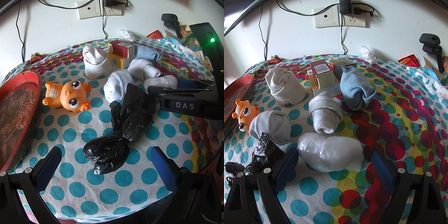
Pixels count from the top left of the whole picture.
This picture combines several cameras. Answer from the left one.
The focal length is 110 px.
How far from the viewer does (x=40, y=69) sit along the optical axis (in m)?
0.28

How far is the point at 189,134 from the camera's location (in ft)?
0.49

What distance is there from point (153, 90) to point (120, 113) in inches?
2.53

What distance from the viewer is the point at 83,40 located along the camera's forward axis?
364 mm

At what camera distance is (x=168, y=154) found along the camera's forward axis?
0.448ft

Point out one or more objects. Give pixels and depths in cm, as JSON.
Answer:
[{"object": "knotted black plastic bag", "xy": [120, 131], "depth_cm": 13.6}, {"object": "counter", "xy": [80, 188], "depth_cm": 11.5}, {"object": "orange big-eyed rubber toy", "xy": [67, 96], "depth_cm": 15.4}]

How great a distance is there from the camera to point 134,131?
12.5 cm

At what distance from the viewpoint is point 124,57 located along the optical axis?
224 millimetres

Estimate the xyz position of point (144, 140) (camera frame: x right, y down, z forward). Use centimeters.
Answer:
(5.0, 4.3, 15.2)

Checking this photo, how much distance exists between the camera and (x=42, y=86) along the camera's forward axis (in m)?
0.23

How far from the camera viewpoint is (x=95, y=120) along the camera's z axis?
173mm

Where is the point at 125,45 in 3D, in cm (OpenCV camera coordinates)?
(3.3, -15.3, 20.8)

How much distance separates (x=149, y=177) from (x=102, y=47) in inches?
15.56

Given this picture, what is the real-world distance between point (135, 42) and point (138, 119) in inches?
14.78

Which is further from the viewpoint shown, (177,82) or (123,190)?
(177,82)

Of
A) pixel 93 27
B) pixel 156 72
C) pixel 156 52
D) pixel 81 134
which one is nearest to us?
pixel 81 134

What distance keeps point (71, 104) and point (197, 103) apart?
0.544 feet

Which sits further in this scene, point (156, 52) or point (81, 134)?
point (156, 52)
